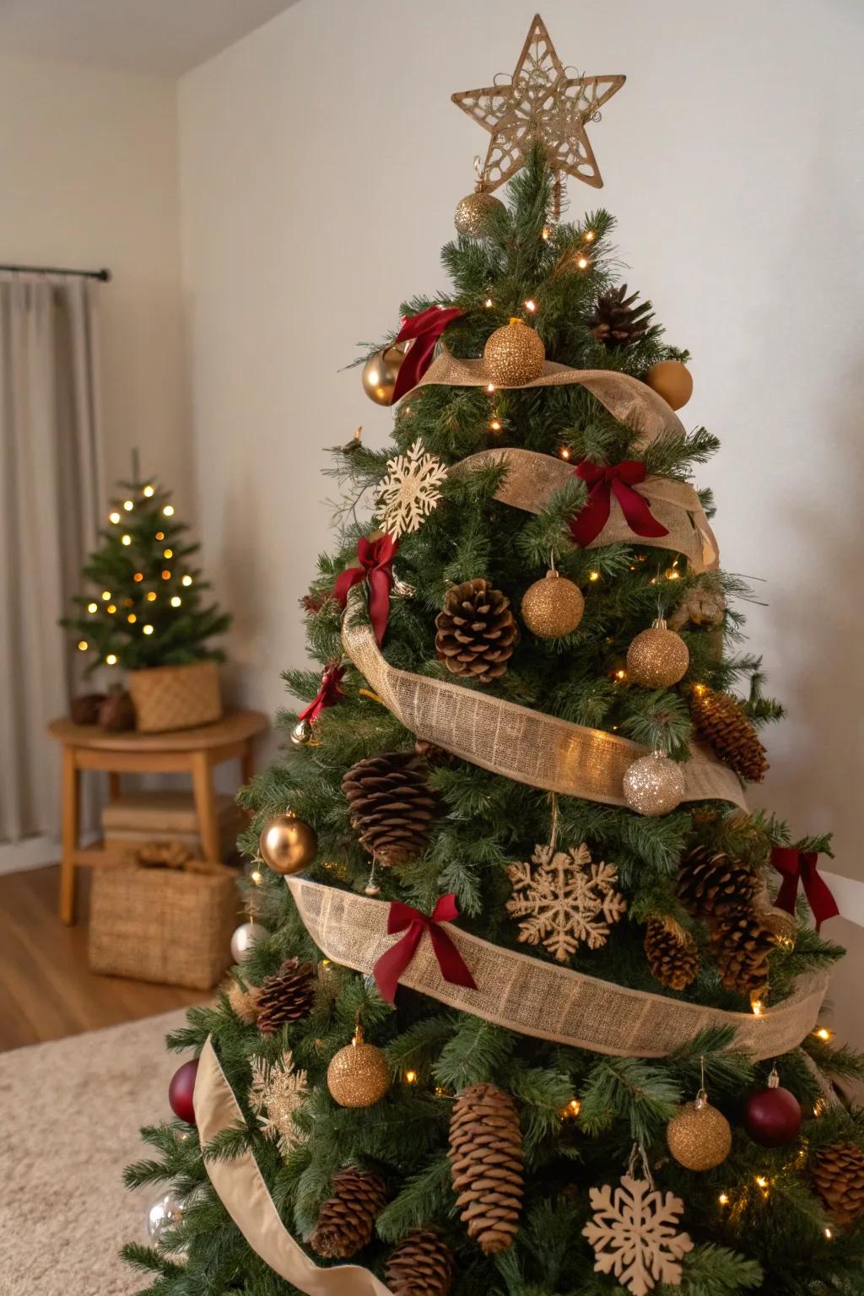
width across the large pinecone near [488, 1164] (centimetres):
6
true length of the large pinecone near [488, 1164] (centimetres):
14
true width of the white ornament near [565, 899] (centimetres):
10
